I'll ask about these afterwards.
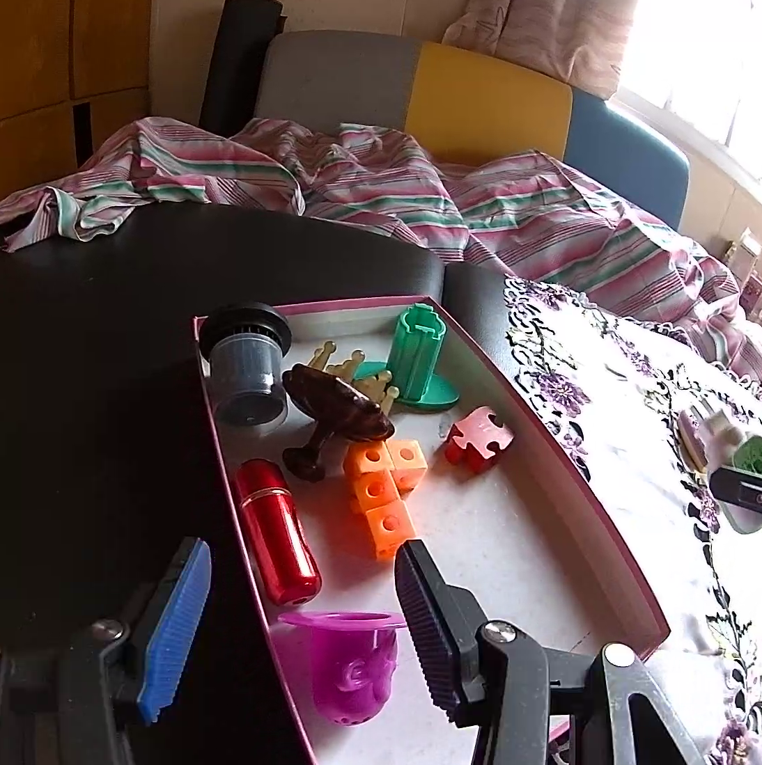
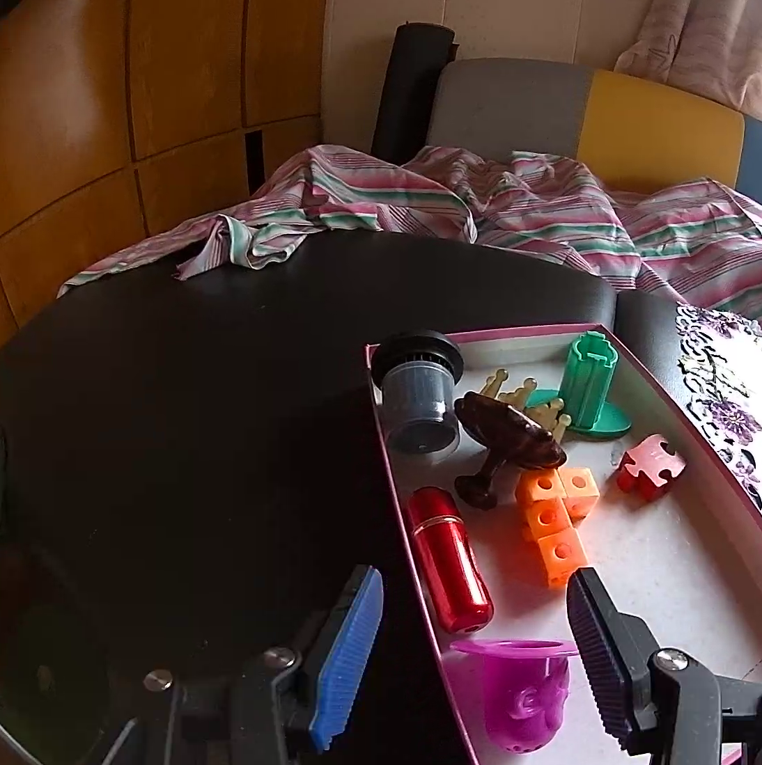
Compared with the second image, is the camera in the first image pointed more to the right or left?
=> right
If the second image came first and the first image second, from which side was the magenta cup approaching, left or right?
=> right
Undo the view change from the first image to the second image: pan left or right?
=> right
